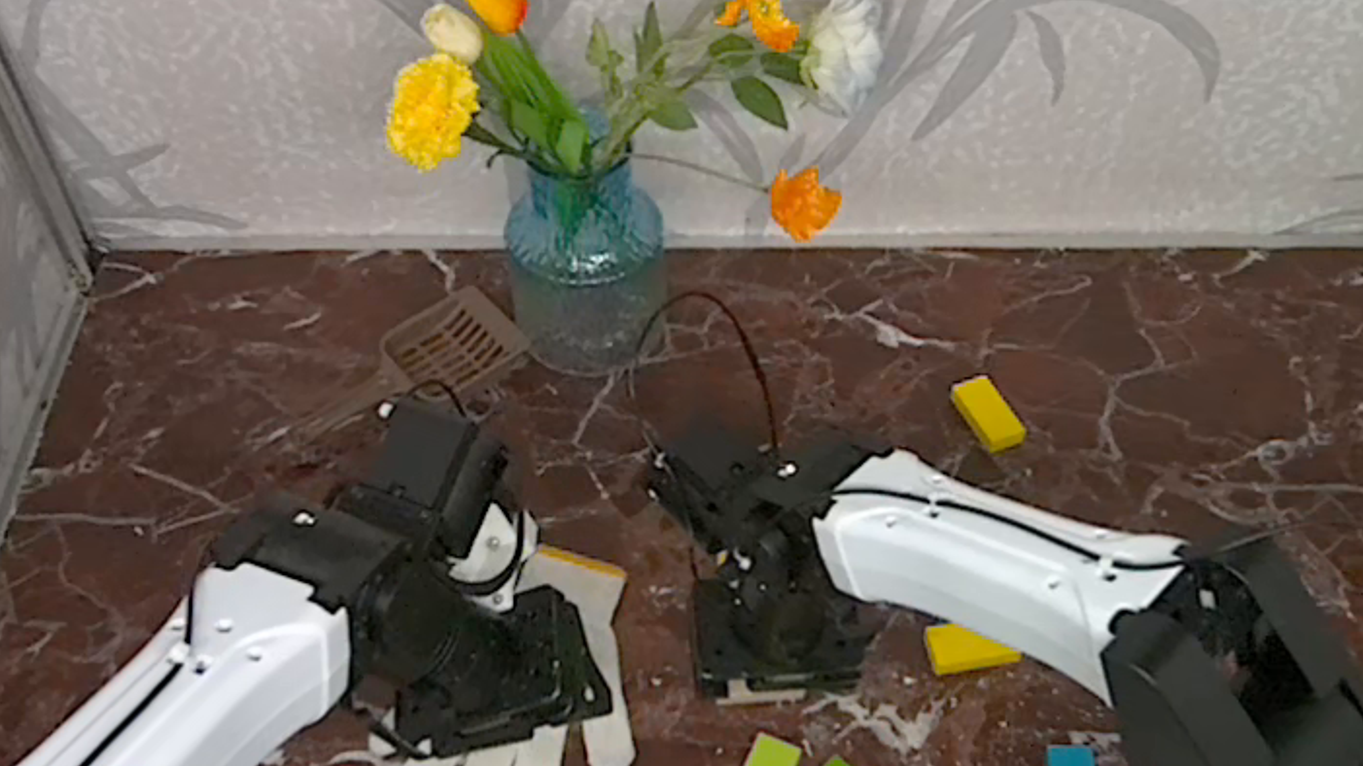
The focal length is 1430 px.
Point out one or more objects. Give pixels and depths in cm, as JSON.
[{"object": "small yellow block", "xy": [977, 395], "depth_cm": 112.7}, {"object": "blue glass vase", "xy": [607, 329], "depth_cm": 116.8}]
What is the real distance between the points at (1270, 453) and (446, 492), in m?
0.698
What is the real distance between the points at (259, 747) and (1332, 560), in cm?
79.3
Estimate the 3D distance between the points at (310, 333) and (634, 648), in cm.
40.3
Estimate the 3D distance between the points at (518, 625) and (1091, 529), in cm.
30.4
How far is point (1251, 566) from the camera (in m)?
0.574
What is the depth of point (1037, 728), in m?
0.953
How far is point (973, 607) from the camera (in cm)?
63.8
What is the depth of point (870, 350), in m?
1.168
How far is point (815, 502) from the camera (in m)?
0.697
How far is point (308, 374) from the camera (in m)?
1.154
